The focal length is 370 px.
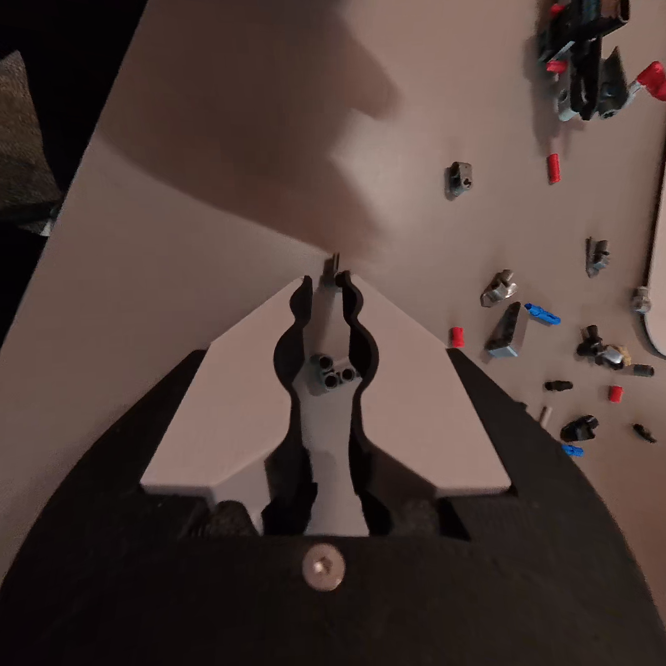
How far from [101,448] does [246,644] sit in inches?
1.75

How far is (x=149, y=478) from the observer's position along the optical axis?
0.214ft

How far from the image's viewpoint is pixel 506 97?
19.4cm

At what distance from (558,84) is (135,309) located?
0.246 metres

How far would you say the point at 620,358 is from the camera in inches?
8.67

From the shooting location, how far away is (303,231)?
15.5cm

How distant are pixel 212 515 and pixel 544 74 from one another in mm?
268

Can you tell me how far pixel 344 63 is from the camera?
0.160 meters

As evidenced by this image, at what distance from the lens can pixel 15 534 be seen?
12.1 cm

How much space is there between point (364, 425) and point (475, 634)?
3.6 cm

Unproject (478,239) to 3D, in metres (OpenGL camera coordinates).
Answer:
(0.075, 0.050, -0.189)

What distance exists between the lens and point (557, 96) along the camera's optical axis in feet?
0.659

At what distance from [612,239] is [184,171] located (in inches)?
9.73

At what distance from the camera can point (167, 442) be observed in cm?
7.1

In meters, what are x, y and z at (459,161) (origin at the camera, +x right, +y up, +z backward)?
(0.064, 0.089, -0.184)

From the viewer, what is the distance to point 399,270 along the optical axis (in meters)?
0.172

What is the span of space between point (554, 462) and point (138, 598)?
69 millimetres

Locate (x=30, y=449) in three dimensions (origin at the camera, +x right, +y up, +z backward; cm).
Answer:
(-10.0, -3.8, -12.1)
